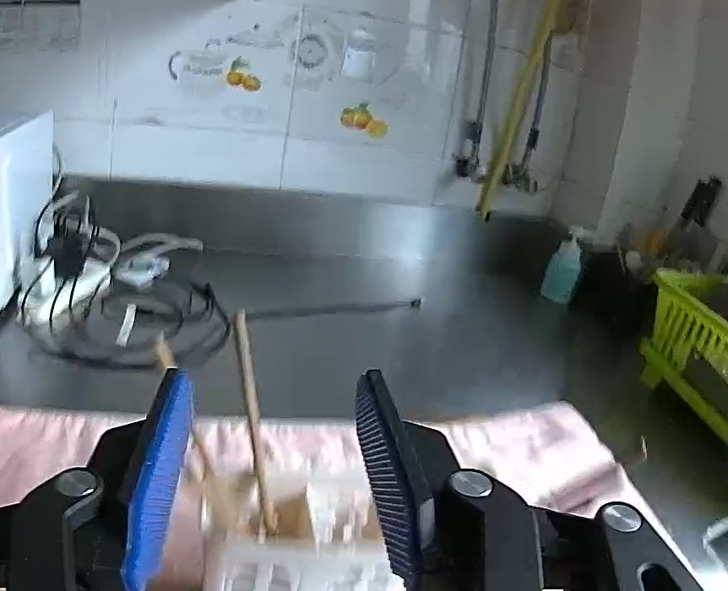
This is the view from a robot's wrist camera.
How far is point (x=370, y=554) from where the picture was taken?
27.3 cm
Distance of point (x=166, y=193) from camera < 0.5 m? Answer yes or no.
no
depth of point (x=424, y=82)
97.2 cm
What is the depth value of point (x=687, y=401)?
71.5 cm
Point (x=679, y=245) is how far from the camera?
105.8 cm
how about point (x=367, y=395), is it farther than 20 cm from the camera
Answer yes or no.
no
